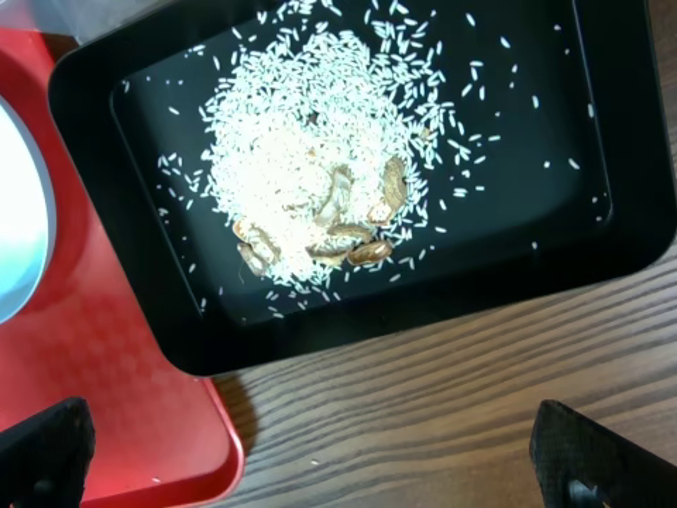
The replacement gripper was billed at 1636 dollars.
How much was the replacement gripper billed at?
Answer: 1636 dollars
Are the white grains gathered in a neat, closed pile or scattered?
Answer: They are heaped in a loose pile with many grains scattered around it.
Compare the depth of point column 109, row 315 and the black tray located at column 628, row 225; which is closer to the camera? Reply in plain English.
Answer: The nearer one is the black tray located at column 628, row 225.
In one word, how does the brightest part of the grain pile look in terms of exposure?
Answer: Overexposed
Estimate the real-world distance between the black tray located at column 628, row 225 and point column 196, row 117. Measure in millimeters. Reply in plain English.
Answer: ~238 millimeters
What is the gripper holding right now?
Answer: The gripper does not appear to be holding anything.
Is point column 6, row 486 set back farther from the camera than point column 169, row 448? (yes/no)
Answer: No
